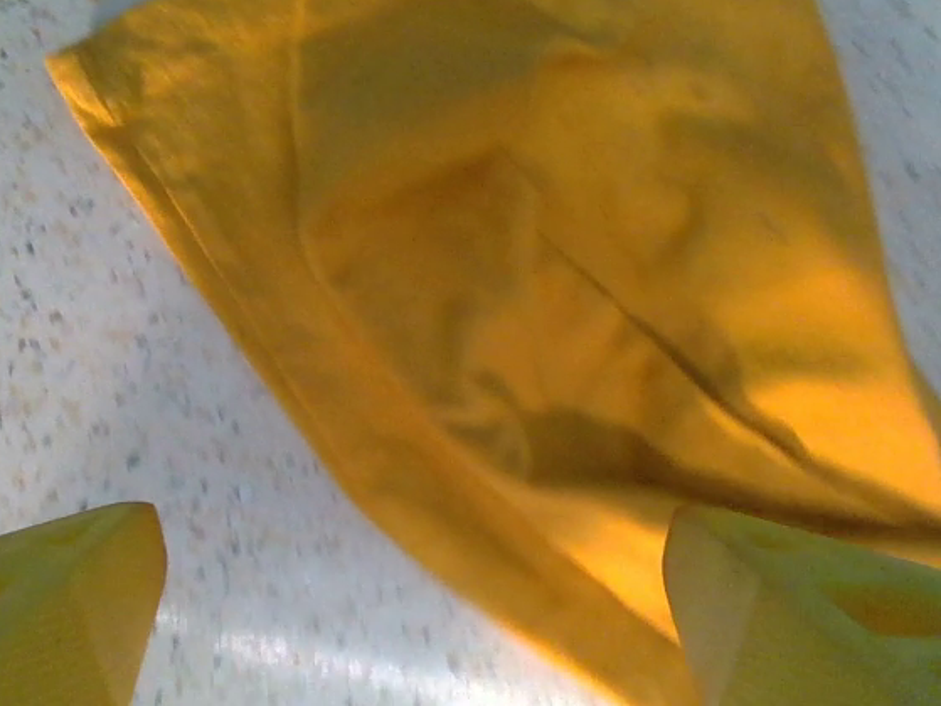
[request] how far till the fingertips are even with the cloth at (500, 167)
Report lengths in cm. Round it. Answer in JSON.
[reply] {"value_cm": 11}
